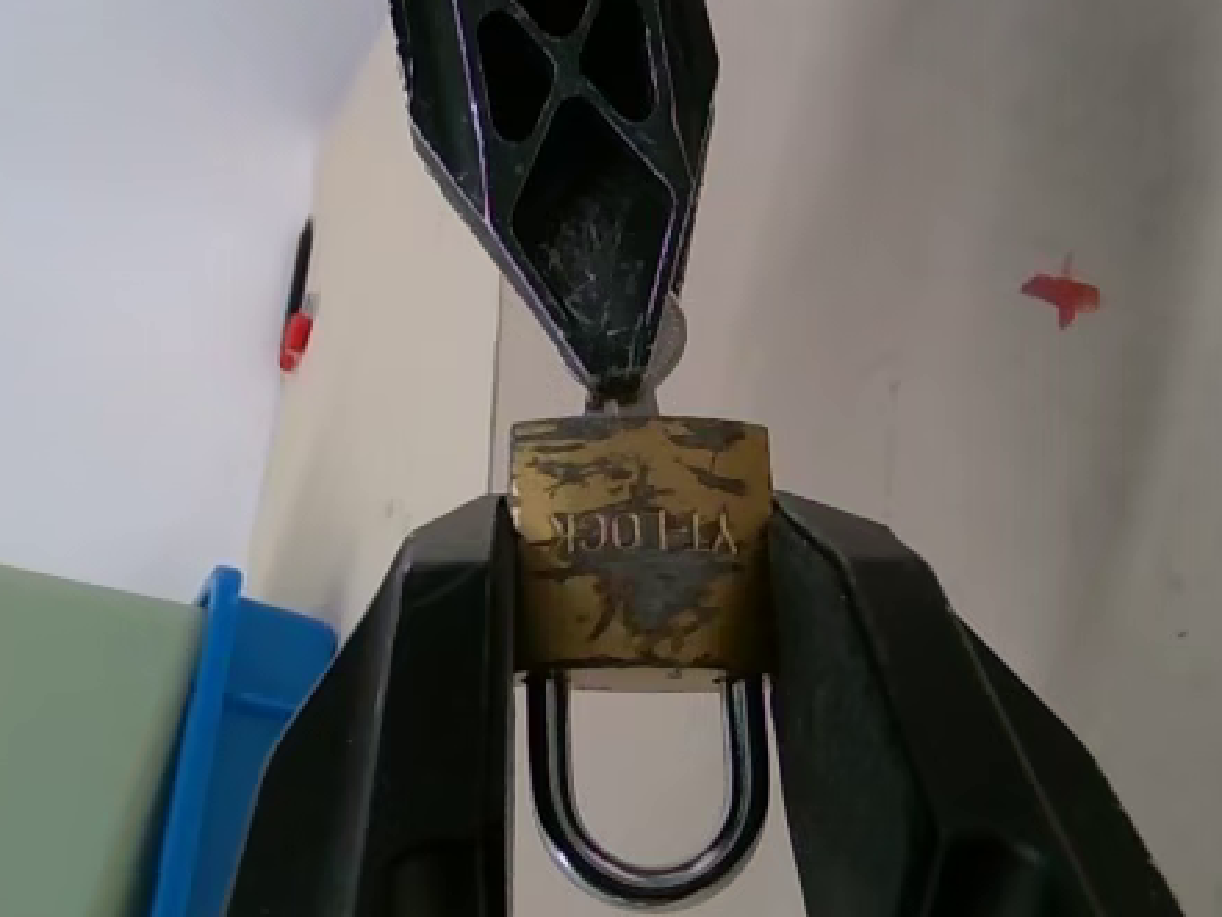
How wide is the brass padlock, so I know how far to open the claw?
~20 millimetres.
